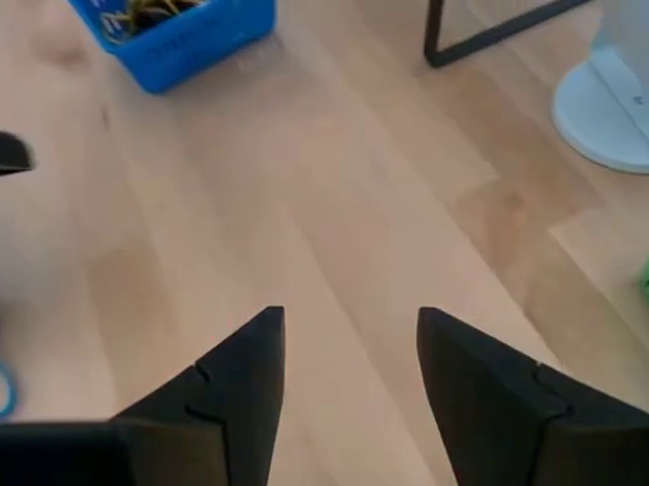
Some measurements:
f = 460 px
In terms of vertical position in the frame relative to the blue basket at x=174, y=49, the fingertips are further down.
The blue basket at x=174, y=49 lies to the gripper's left.
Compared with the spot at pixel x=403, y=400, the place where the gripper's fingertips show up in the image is higher.
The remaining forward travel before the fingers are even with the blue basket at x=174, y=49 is 287 mm.
